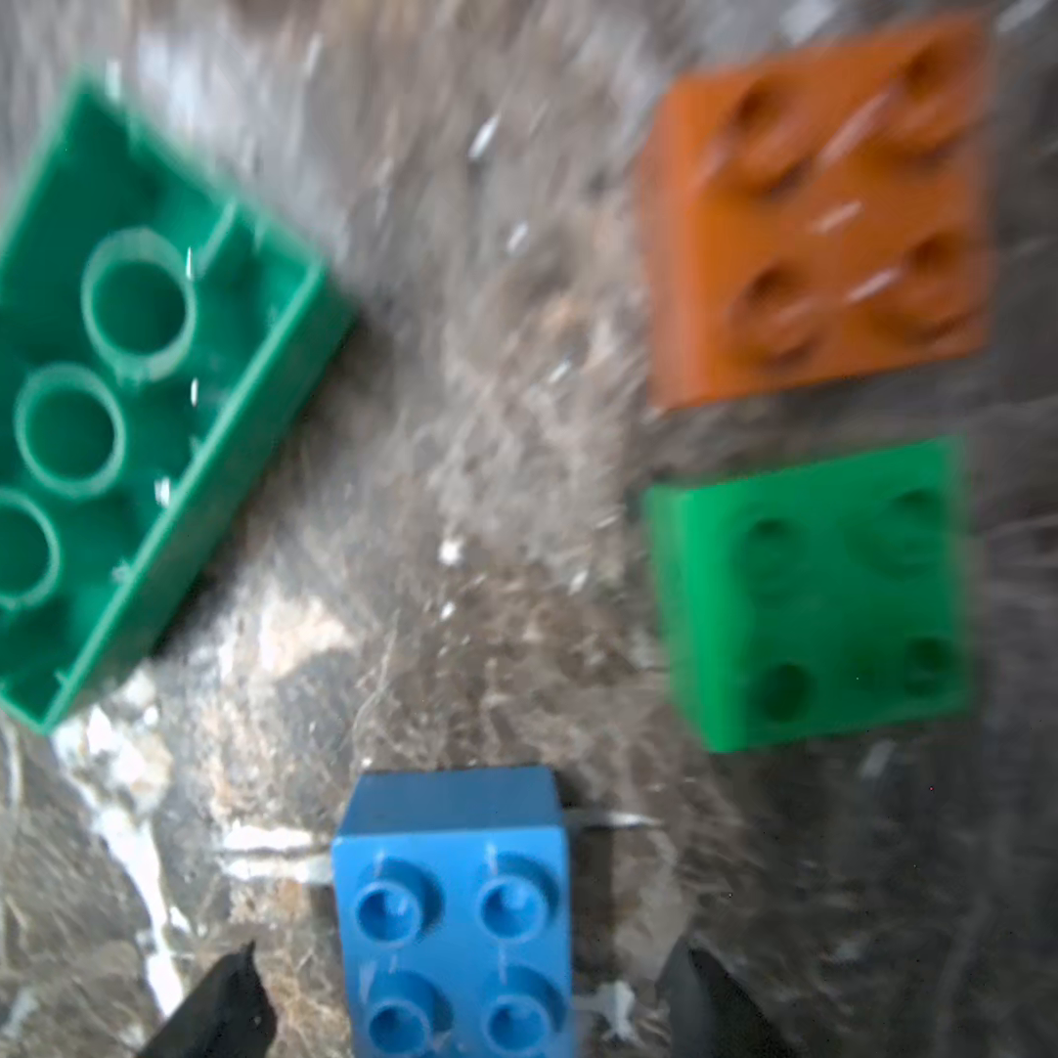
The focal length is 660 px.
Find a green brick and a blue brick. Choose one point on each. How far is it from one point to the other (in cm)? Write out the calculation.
Green brick: at (809, 564), depth ≈ 8.0 cm
Blue brick: at (450, 853), depth ≈ 8.7 cm
Difference across the image ≈ 5.6 cm
Depth difference = 8.7 − 8.0 = 0.7 cm
Straight-line distance = √(difference across the image² + depth difference²) = √(5.6² + 0.7²) = 5.6 cm
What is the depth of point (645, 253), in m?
0.089
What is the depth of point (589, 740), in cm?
10.5
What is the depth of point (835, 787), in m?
0.104
